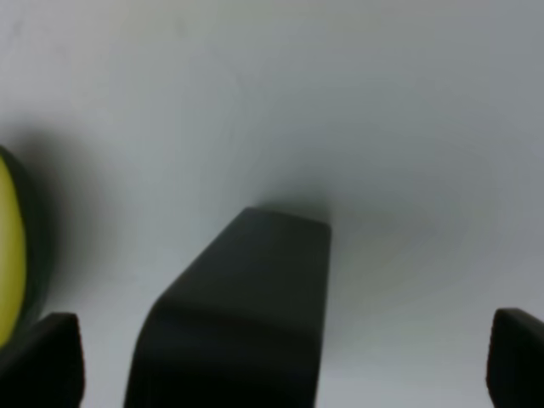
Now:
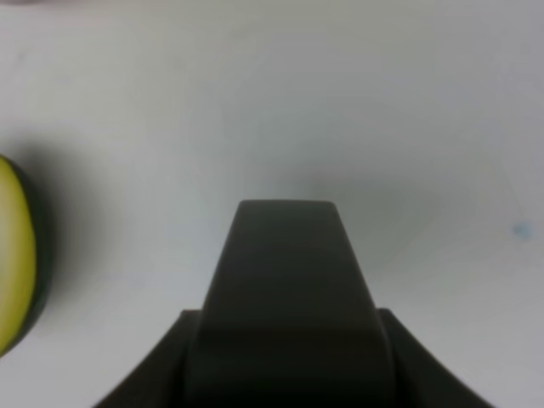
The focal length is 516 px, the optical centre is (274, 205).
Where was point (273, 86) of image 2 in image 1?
[300, 54]
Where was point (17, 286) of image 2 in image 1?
[4, 289]
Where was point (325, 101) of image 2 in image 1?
[362, 71]
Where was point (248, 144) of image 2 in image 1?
[271, 125]
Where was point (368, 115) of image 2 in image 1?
[415, 87]
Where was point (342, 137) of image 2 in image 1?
[382, 114]
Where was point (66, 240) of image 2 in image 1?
[68, 235]
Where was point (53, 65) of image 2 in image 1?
[49, 36]
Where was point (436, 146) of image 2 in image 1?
[498, 123]
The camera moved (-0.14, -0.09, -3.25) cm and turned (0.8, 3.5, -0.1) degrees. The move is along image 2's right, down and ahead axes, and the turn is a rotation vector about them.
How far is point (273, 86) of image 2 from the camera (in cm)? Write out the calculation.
Same point in image 1: (300, 54)
Lens distortion: small
Corrected for the turn = (300, 54) rotated by (-0.8, -3.5, 0.1) degrees = (269, 62)
Parallax in y = 62 - 86 = -24 px
Pixels from centre = 62 - 205 = -143 px
Depth = (focal length * move down - pixels from centre * move ahead) / parallax = (516 * (-0.09) - (-143) * (-3.25)) / (-24) = (-46.44 - 464.75) / (-24) = -511.19 / (-24) = 21.3 cm
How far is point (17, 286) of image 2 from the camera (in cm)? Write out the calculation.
Same point in image 1: (4, 289)
Lens distortion: small
Corrected for the turn = (4, 289) rotated by (-0.8, -3.5, 0.1) degrees = (-38, 299)
Parallax in x = -38 - 17 = -55 px
Pixels from centre = -38 - 274 = -312 px
Depth = (focal length * move right - pixels from centre * move ahead) / parallax = (516 * (-0.14) - (-312) * (-3.25)) / (-55) = (-72.24 - 1014) / (-55) = -1086.24 / (-55) = 19.7 cm
